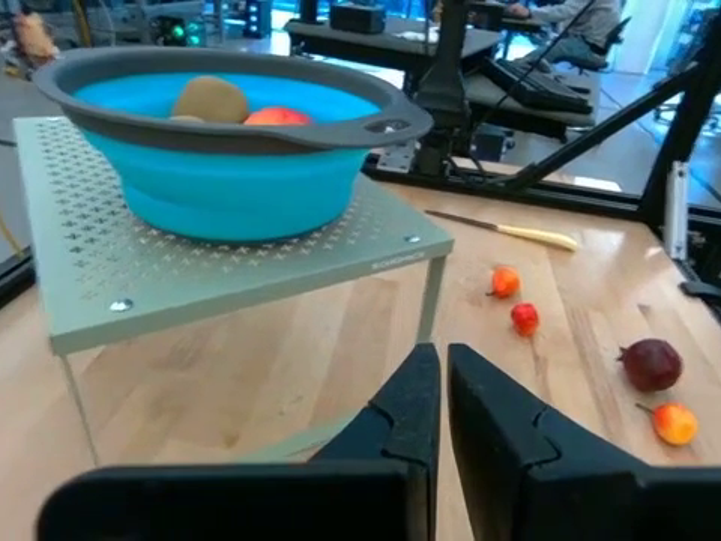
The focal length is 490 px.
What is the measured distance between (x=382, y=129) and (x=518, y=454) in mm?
210

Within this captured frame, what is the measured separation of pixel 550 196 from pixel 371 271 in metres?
0.577

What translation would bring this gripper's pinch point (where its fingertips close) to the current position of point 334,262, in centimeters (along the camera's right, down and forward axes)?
(-3.2, -2.5, 17.6)

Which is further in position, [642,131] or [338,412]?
[642,131]

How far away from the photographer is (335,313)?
0.492 meters

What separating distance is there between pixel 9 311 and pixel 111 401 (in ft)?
0.527

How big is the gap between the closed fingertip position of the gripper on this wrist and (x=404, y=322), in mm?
384

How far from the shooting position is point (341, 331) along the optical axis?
46.8 centimetres

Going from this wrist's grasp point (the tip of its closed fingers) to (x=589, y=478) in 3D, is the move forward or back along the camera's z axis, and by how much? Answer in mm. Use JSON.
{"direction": "back", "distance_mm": 66}

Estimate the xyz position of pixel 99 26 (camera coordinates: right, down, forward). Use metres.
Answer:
(-2.375, -2.234, 4.600)

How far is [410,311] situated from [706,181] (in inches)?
151.77

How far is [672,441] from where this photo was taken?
37.2cm

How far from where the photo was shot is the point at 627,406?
411 millimetres

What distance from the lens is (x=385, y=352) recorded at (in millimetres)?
448

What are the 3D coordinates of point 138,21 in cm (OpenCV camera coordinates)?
(-211.3, -238.3, 479.5)

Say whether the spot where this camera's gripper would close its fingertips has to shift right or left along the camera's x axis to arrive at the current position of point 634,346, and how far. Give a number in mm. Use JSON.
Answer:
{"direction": "right", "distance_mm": 237}

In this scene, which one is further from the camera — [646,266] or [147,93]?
[646,266]

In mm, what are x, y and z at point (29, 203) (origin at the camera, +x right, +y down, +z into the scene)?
(-202, -41, 310)

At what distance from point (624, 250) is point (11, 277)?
728 mm

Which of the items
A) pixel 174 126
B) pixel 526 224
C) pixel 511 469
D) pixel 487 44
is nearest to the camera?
pixel 511 469

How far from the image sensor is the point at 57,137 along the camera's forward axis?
40.6 cm

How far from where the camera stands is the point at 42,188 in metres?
0.328

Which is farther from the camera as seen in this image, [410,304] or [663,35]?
[663,35]

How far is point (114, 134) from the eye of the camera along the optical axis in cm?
22.3

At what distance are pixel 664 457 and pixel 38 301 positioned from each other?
563 mm

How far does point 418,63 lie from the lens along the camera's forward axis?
1.162 meters

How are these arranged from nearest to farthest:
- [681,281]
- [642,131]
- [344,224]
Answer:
[344,224] → [681,281] → [642,131]
